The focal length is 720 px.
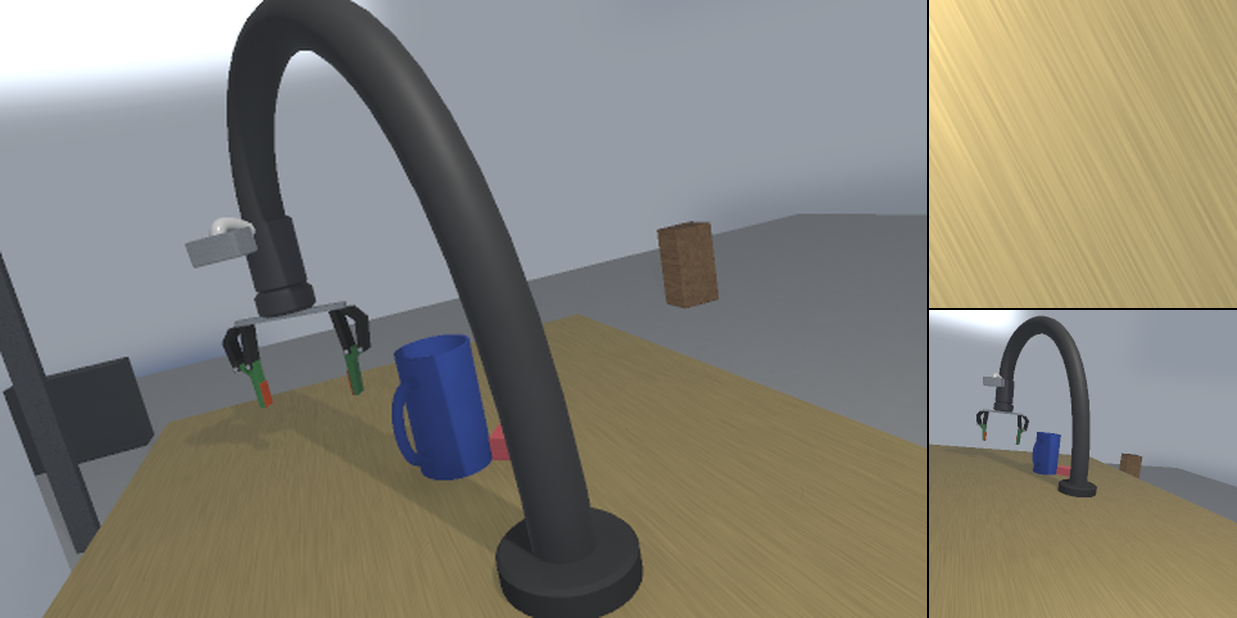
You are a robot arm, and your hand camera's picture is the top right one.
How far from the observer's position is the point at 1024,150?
0.220 metres

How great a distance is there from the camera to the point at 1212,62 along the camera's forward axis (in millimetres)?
227

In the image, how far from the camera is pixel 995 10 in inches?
8.75

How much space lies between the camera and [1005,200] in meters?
0.219

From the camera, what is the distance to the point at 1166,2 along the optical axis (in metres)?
0.227

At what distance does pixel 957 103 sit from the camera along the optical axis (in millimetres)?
220
